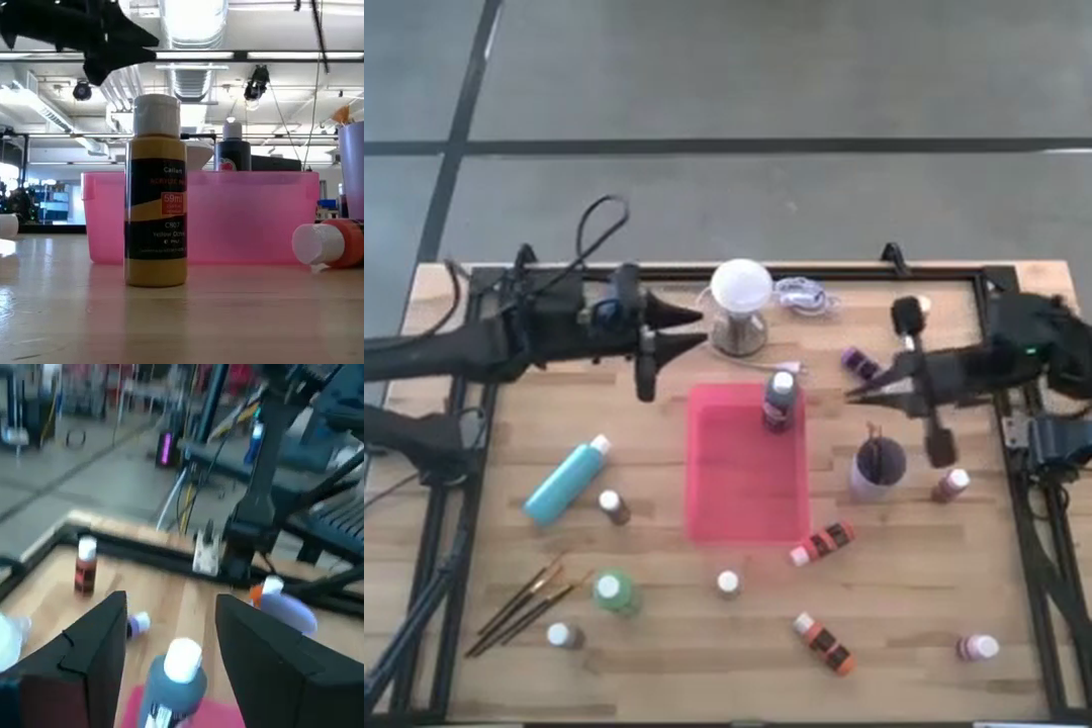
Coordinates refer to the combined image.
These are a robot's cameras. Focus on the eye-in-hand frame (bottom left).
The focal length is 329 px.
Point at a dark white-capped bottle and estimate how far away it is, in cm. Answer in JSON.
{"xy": [179, 674], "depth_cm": 25.5}
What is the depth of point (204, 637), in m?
0.512
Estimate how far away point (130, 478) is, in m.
3.786
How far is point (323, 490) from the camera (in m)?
0.897
